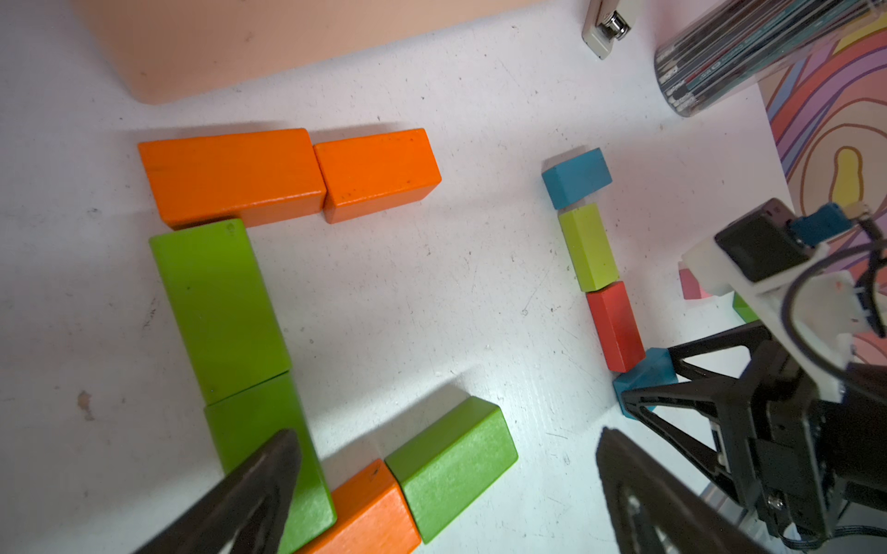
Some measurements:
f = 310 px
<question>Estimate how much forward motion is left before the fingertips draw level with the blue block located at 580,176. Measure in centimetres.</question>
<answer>17.8 cm</answer>
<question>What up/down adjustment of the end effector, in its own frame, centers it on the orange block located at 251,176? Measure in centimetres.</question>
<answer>Up by 6.4 cm</answer>
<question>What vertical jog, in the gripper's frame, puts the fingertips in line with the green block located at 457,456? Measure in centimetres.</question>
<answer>Down by 5.2 cm</answer>
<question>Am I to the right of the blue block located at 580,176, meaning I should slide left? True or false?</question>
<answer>False</answer>
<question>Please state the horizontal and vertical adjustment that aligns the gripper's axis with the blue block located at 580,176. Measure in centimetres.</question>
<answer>Right by 10.3 cm, then up by 4.3 cm</answer>
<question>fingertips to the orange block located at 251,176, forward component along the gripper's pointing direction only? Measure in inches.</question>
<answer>2.5 in</answer>
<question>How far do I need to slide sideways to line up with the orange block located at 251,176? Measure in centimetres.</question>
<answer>Left by 7.7 cm</answer>
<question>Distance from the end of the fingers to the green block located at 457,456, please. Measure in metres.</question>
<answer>0.061 m</answer>
